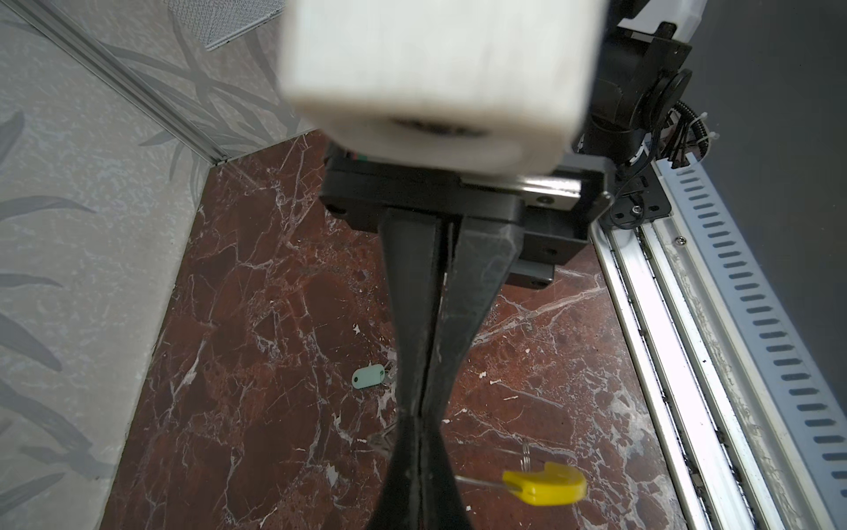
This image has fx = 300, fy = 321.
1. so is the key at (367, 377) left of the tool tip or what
yes
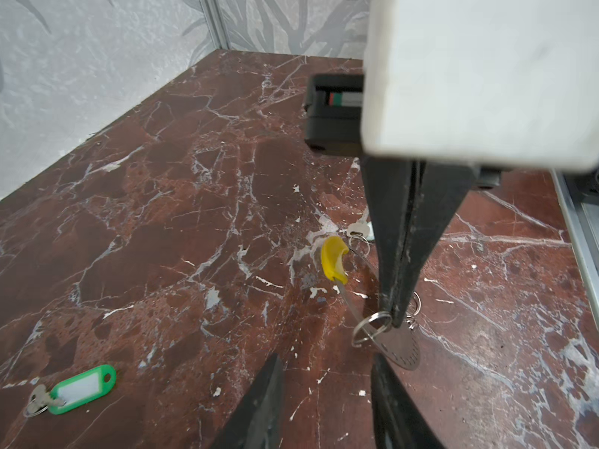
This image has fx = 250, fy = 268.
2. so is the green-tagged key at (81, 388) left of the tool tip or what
yes
